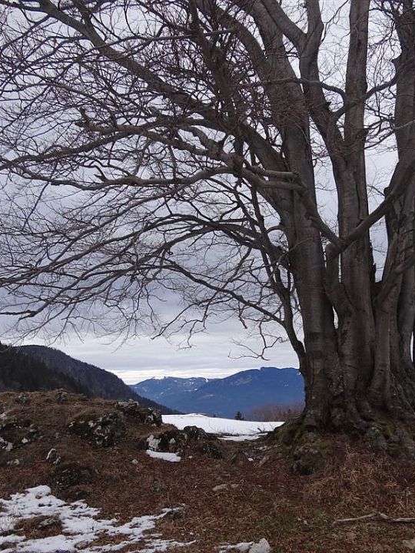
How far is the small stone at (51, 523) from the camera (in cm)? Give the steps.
Edges: (36, 526), (62, 522)
Actual size: about 21.8 cm
Size in the image = sqrt((62 - 36)^2 + (526 - 522)^2) = 26 px
Focal length: about 500 px
Depth = focal length * actual size / size in the image = 500 * 21.8 / 26 = 419.2 cm
